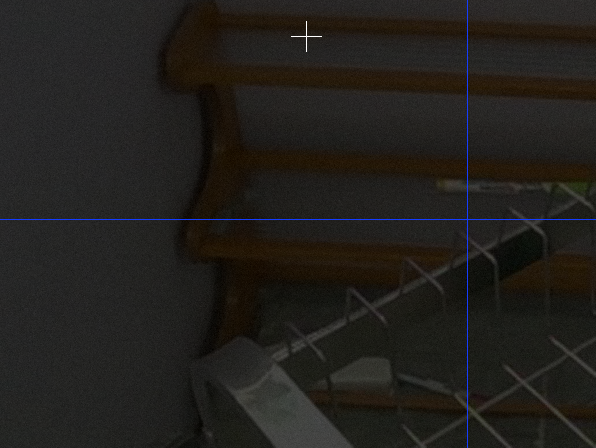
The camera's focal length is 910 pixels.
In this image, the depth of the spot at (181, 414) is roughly 79.6 cm.
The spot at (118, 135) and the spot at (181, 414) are 26.0 cm apart.
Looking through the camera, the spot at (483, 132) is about 81.1 cm away.
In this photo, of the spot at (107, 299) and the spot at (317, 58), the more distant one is the spot at (317, 58).
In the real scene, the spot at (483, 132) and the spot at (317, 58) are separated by 15.9 cm, point to point.
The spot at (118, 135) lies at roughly 66.6 cm from the camera.
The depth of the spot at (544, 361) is 83.2 cm.
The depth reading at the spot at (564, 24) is 73.8 cm.
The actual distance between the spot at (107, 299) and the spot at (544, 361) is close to 41.2 cm.
